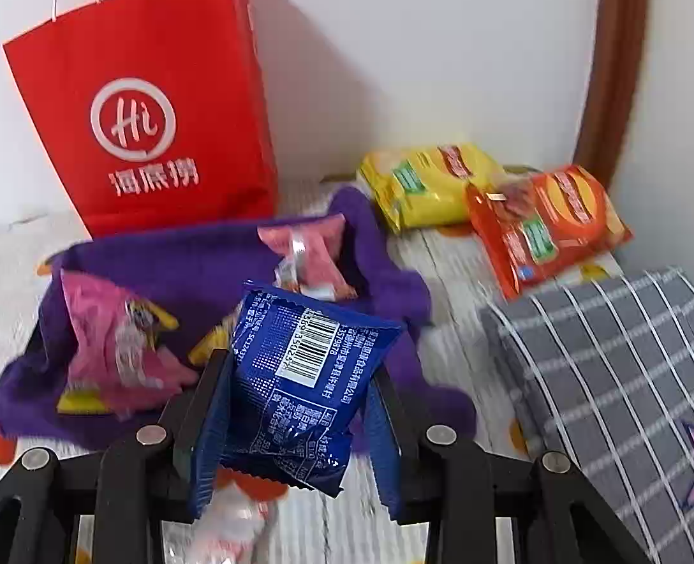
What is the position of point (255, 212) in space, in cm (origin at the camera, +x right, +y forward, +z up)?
(-9.4, 39.5, 7.2)

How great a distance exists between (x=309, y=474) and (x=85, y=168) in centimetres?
37.0

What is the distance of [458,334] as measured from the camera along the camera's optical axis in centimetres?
32.7

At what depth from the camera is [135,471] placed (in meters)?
0.062

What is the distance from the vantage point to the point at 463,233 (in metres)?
0.415

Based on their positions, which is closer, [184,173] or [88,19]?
[88,19]

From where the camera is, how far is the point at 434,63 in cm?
41.5

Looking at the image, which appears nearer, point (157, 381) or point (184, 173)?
point (157, 381)

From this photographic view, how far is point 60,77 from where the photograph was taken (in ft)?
0.793

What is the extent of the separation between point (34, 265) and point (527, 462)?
542 mm

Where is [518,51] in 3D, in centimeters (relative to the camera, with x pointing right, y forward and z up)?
(23.4, 41.0, 28.9)

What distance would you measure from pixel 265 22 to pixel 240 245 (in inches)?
9.79

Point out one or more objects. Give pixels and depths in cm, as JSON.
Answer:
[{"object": "purple cloth", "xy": [187, 260], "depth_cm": 37.3}]

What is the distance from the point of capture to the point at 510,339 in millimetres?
282

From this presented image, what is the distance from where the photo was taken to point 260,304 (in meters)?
0.115

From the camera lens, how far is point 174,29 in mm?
242

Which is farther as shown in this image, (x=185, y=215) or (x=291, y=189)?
(x=291, y=189)

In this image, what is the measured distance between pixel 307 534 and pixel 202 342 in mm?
174
